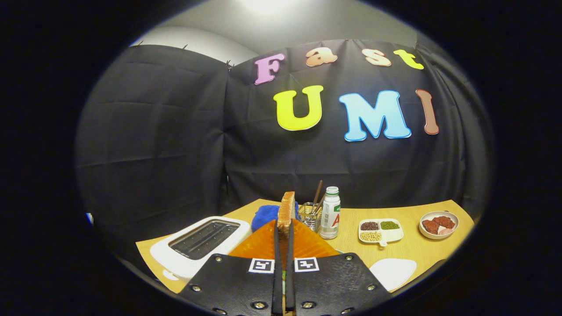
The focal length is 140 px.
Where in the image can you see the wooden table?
(408, 252)

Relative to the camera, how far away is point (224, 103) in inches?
41.83

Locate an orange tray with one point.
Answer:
[263,243]

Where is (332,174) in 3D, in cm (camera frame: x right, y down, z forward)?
(25.2, 6.4, 73.6)

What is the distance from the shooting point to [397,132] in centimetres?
55.6

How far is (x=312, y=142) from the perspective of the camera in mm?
784

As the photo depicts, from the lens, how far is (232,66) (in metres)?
1.052

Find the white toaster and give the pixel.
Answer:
(199, 245)

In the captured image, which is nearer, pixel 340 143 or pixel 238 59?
pixel 340 143

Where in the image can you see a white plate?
(394,272)

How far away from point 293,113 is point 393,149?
620 mm

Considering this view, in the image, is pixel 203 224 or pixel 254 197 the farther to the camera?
pixel 254 197

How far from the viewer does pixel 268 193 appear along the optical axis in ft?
3.078

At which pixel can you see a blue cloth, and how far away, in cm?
(264,216), 51.6 cm

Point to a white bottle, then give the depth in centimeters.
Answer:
(330, 213), 39.8 centimeters

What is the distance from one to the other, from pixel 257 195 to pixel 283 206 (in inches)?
34.68

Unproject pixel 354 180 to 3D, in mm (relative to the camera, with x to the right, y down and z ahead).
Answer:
(362, 99, 682)

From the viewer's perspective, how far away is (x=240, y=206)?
108.7cm

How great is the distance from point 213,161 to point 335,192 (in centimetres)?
93.8

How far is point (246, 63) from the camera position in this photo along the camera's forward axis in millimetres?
974

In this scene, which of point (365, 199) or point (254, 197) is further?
point (254, 197)

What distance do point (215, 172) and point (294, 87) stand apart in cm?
91.6

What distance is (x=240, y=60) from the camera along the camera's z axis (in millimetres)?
1041
